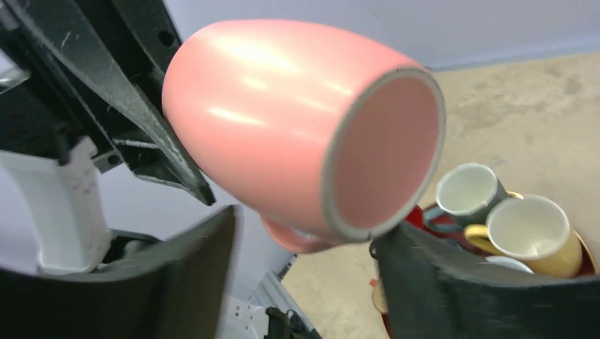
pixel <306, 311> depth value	676 mm
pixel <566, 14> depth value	540 mm
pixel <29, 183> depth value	279 mm
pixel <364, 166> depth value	93 mm
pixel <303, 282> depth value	733 mm
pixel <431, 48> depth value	815 mm
